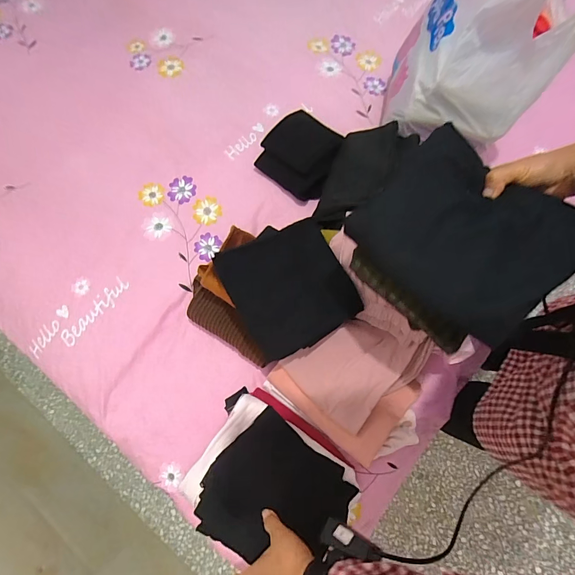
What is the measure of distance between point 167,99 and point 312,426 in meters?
0.84

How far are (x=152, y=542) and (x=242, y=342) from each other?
0.80 metres

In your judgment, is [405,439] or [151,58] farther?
[151,58]

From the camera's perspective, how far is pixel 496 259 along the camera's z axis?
14.08 inches

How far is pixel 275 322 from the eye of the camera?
56.5 cm

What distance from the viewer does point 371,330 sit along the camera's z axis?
616 millimetres

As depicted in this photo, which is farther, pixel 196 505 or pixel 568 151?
pixel 196 505

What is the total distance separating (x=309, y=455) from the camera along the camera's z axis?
1.897 ft

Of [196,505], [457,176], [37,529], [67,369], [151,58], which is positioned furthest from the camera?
[151,58]

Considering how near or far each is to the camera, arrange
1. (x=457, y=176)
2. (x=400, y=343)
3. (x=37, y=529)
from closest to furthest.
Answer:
(x=457, y=176) < (x=400, y=343) < (x=37, y=529)

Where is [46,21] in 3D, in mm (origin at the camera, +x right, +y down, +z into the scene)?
(-671, -740, 943)

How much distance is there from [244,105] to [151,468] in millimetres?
830

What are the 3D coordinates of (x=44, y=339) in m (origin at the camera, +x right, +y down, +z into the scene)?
(-0.495, 0.105, 0.690)

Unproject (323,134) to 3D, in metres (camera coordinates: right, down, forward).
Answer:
(0.083, -0.353, 0.783)

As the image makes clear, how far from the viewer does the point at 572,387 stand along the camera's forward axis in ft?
1.25

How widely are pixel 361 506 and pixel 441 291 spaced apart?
45.2 cm

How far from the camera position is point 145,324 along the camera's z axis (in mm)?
702

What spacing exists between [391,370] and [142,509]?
3.140 feet

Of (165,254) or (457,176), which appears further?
(165,254)

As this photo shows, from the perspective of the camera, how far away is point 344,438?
0.60 metres

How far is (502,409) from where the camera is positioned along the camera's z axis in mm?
559

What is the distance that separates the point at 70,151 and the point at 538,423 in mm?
1061

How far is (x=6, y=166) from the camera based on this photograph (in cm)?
78.2
